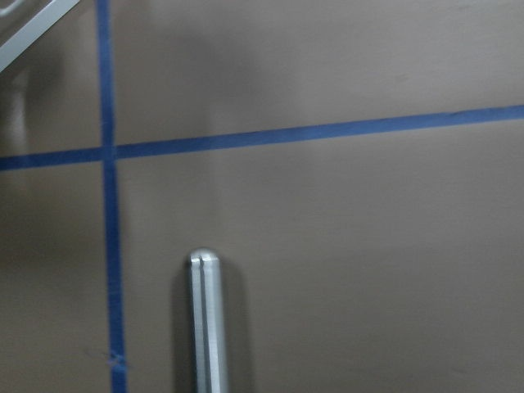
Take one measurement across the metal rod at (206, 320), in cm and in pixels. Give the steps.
Real size ≈ 1.7 cm
Opposite edges: (193, 321), (222, 320)
Size in the image = √((222 − 193)² + (321 − 320)²) = 29 px
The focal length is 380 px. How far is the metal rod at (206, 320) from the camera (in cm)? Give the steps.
Distance from the camera = focal length × real size ÷ size in the image = 380 × 1.7 ÷ 29 = 22.3 cm
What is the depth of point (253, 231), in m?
0.246
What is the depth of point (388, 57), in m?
0.263
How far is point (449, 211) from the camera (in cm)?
24.5
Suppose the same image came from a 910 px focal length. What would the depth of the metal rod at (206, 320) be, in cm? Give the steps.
Distance from the camera = focal length × real size ÷ size in the image = 910 × 1.7 ÷ 29 = 53.3 cm
